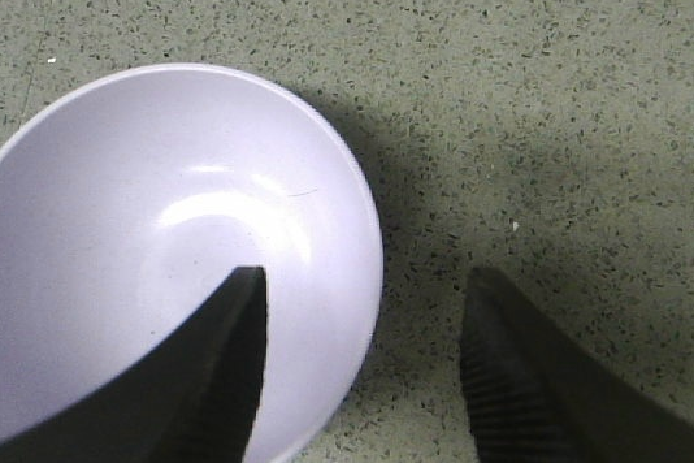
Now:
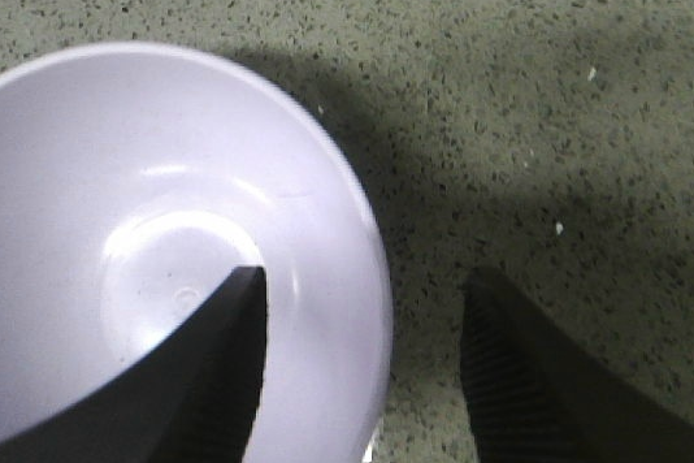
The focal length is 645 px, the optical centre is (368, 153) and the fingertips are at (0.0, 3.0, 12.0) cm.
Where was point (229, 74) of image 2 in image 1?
[263, 88]
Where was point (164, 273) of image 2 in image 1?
[191, 261]
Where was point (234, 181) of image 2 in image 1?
[256, 183]
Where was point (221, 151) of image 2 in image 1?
[247, 156]
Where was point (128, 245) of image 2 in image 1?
[164, 235]
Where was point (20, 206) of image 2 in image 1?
[78, 197]
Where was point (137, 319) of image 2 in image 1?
[167, 299]
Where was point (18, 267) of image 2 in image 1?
[71, 250]
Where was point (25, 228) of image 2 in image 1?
[80, 216]
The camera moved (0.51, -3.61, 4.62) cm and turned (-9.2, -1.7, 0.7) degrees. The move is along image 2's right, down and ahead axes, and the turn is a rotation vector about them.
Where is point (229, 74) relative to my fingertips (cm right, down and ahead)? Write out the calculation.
Same point in image 1: (263, 88)
Lens distortion: small
With the camera's turn undone = (263, 88) rotated by (9.2, 1.7, -0.7) degrees = (278, -18)
Parallax in y = -18 − 74 = -92 px
Pixels from centre = -18 − 153 = -171 px
Depth = (focal length × move down − pixels from centre × move ahead) / parallax = (645 × (-3.61) − (-171) × 4.62) / (-92) = (-2328.45 − (-790.02)) / (-92) = -1538.43 / (-92) = 16.7 cm
Right of the camera = (x − centre x) × depth / focal length = (229 − 368) × 16.7 / 645 = -3.6 cm
Down from the camera = (y − centre y) × depth / focal length = (74 − 153) × 16.7 / 645 = -2.0 cm
From the fingertips = (right, down, depth) − fingertips = (-3.6, -2.0, 16.7) − (0.0, 3.0, 12.0) = (-3.6, -5.0, 4.7) cm
Would the fingertips close on that exact spot? no
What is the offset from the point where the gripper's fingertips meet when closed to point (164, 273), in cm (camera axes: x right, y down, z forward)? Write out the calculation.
Same point in image 1: (191, 261)
Lens distortion: small
With the camera's turn undone = (191, 261) rotated by (9.2, 1.7, -0.7) degrees = (214, 158)
Parallax in y = 158 − 273 = -115 px
Pixels from centre = 158 − 153 = 5 px
Depth = (focal length × move down − pixels from centre × move ahead) / parallax = (645 × (-3.61) − 5 × 4.62) / (-115) = (-2328.45 − 23.1) / (-115) = -2351.55 / (-115) = 20.4 cm
Right of the camera = (x − centre x) × depth / focal length = (164 − 368) × 20.4 / 645 = -6.5 cm
Down from the camera = (y − centre y) × depth / focal length = (273 − 153) × 20.4 / 645 = 3.8 cm
From the fingertips = (right, down, depth) − fingertips = (-6.5, 3.8, 20.4) − (0.0, 3.0, 12.0) = (-6.5, 0.8, 8.4) cm
Would the fingertips close on that exact spot? no
